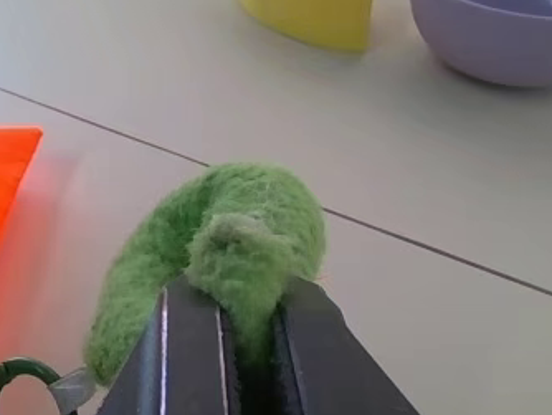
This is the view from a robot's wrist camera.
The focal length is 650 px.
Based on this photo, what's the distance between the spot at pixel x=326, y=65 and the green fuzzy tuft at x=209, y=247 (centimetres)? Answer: 33.9 cm
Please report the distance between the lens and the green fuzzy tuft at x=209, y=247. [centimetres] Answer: 8.0 cm
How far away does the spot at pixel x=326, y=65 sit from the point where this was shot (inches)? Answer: 15.9 in
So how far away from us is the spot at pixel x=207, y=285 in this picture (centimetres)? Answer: 7.7 cm
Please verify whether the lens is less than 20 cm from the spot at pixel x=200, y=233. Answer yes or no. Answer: yes
